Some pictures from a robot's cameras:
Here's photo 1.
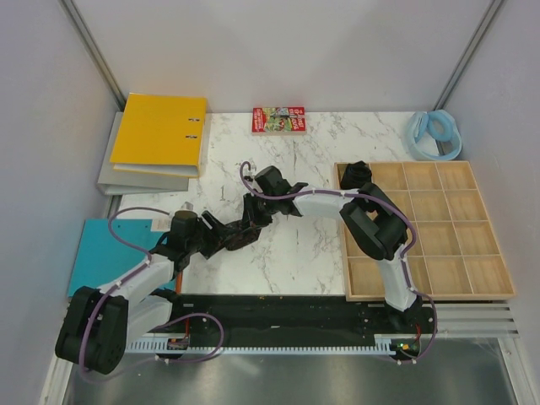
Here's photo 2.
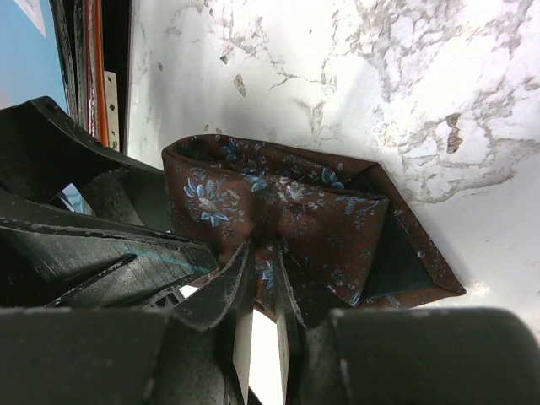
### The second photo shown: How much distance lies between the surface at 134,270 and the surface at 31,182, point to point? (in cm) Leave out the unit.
8.3

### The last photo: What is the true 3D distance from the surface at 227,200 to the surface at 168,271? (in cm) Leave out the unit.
4.1

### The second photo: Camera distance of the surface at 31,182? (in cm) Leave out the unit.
16.9

